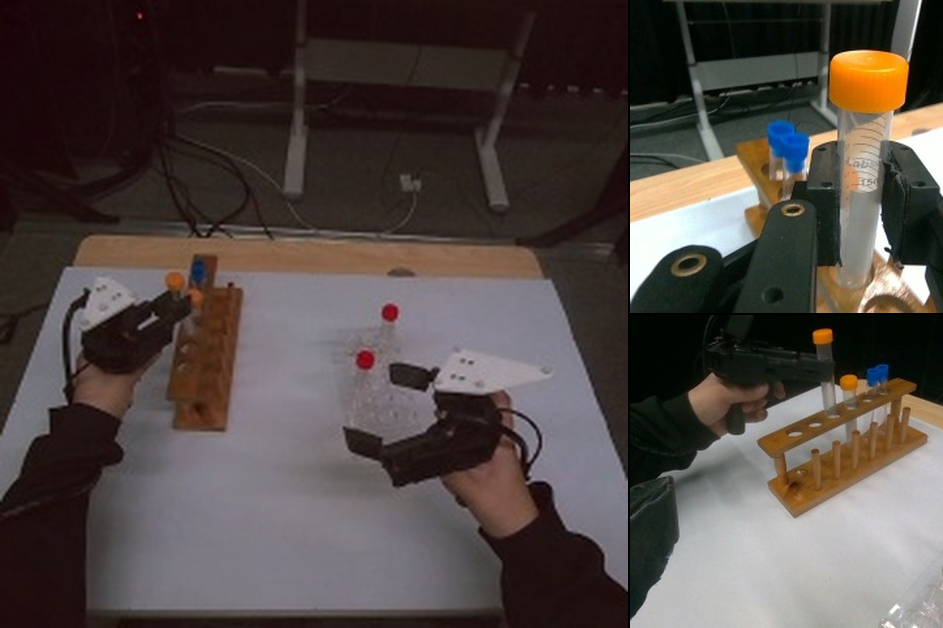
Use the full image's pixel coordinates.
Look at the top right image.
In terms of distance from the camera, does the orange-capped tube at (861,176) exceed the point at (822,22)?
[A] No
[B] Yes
A

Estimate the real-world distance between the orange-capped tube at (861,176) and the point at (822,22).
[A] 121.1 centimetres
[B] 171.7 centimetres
B

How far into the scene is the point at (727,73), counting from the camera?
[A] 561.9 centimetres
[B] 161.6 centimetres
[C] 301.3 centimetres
B

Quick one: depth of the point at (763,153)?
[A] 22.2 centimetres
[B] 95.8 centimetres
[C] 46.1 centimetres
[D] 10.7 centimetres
A

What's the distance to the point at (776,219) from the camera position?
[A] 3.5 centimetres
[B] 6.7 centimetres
B

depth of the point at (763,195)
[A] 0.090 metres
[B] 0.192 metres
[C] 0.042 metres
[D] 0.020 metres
B

